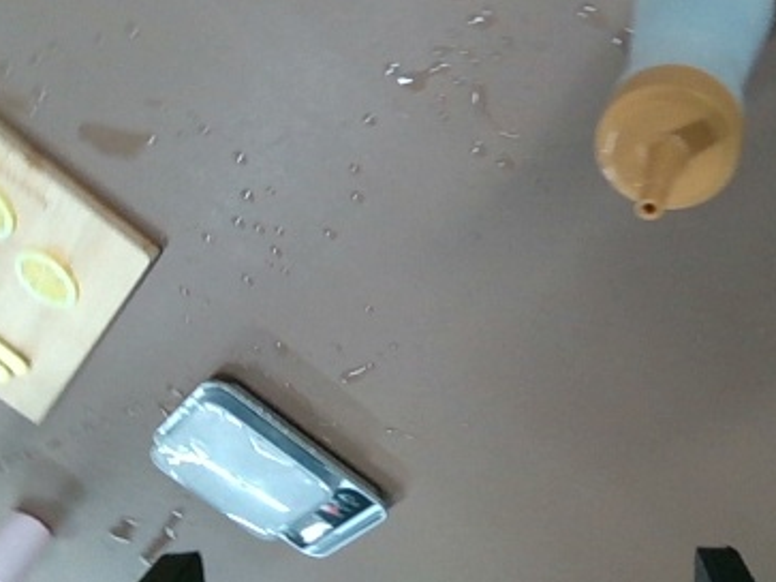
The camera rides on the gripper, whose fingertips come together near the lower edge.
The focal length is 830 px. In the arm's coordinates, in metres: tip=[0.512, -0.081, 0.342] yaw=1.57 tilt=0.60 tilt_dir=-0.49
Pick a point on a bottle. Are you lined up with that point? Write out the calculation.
Bottle: at (670, 131)
Going straight down, the gripper lands at: (626, 128)
Gap right in the image ≈ 0.016 m
Gap up in the image ≈ 0.001 m
Image right, in the arm's axes = (cos(yaw), sin(yaw)) = (cos(1.57), sin(1.57)) = (0.001, 1.000)
Image up, in the arm's axes = (-sin(yaw), cos(yaw)) = (-1.000, 0.001)
Move = gap right · image right + gap up · image up = 0.016 · (0.001, 1.000) + 0.001 · (-1.000, 0.001) = (-0.001, 0.016) m
New position = tip + move = (0.512, -0.081) + (-0.001, 0.016) = (0.511, -0.065) m
Length of the move = √((-0.001)² + 0.016²) = 0.016 m
Lined up (within 0.02 m)? 0.016 < 0.02, so yes
